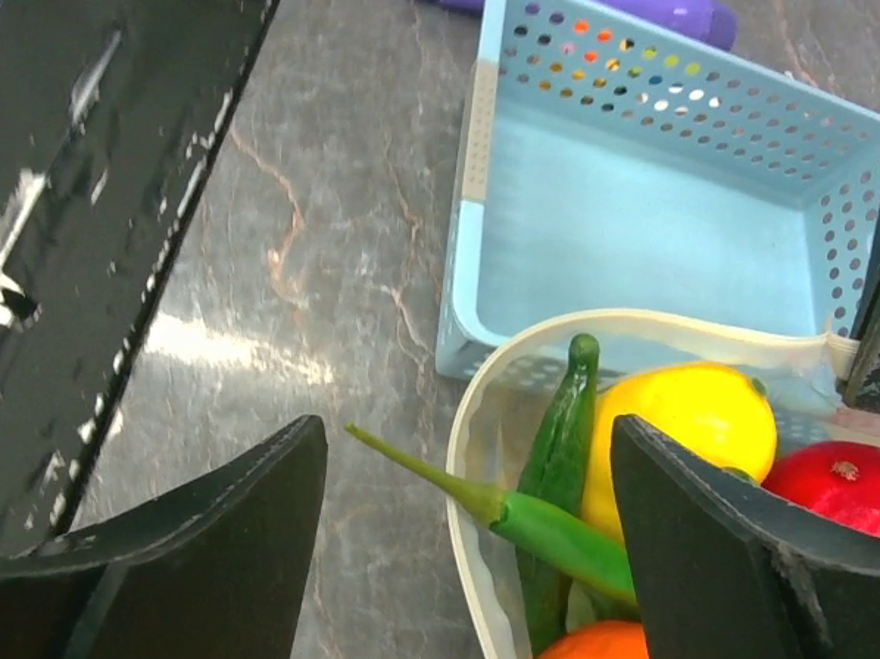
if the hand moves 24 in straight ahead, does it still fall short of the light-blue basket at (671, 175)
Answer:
no
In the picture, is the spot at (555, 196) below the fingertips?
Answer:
No.
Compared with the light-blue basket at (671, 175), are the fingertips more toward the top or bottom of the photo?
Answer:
The fingertips are nearer the bottom of the photo than the light-blue basket at (671, 175).
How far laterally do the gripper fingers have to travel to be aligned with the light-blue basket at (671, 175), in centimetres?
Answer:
13.7 cm right.
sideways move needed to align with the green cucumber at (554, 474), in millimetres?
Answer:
My estimate is 28 mm right.
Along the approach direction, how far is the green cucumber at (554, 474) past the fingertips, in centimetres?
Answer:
Close to 2.3 cm.
